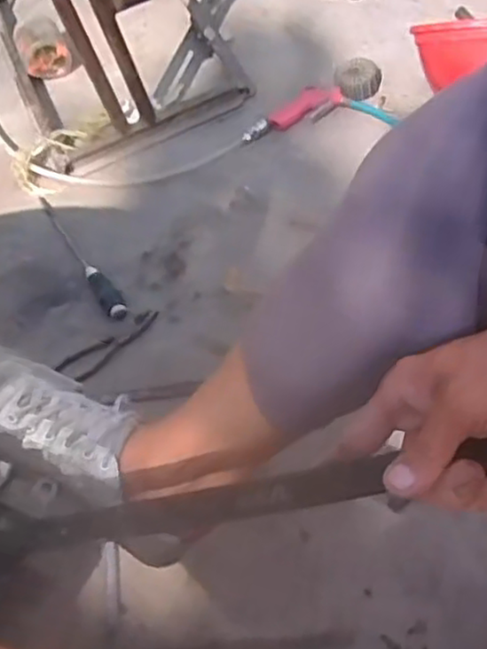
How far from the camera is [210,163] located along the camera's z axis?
1.085m

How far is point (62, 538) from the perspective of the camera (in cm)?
44.9

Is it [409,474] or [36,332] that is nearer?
[409,474]

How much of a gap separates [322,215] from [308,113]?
17.2 cm

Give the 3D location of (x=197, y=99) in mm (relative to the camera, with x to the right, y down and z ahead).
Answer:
(-73, -361, 1121)

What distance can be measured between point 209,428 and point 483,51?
681 millimetres

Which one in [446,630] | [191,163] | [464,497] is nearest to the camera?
[464,497]

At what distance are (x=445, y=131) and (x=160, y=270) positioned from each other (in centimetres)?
67.3

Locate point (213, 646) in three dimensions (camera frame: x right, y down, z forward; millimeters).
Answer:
(-34, 367, 767)

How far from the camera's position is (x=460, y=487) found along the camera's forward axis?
35.1 centimetres

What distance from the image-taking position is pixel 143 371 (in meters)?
0.951

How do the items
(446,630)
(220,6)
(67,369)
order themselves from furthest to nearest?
(220,6)
(67,369)
(446,630)

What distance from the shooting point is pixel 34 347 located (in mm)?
998

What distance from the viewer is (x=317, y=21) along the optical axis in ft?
3.988

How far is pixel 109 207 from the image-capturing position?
1.087 m

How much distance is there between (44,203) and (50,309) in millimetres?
187

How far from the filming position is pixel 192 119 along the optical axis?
3.697ft

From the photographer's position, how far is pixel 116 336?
97.5 cm

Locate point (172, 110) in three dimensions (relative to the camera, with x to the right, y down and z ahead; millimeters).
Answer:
(-113, -344, 1125)

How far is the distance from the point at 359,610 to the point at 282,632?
9.1 centimetres

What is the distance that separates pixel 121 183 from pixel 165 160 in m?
0.077

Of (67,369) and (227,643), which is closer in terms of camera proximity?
(227,643)

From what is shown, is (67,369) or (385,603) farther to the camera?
(67,369)
